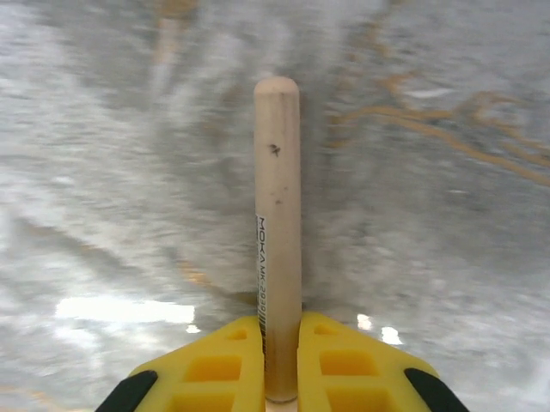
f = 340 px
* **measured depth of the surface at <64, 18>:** 3 inches
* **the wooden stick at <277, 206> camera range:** 3 inches
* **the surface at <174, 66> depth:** 3 inches
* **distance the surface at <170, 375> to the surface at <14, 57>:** 3 inches
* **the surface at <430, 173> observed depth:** 3 inches
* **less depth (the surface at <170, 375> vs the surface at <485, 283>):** the surface at <170, 375>
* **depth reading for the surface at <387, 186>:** 3 inches
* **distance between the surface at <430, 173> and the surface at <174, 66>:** 3 inches
